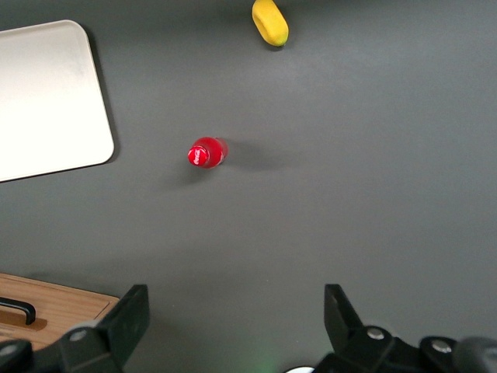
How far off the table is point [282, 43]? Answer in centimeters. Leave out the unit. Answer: 1.6
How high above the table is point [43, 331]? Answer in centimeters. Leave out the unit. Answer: 13.5
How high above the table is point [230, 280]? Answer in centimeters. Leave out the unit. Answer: 0.0
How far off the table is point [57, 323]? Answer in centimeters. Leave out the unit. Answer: 11.1
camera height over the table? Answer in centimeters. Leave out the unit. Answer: 60.4
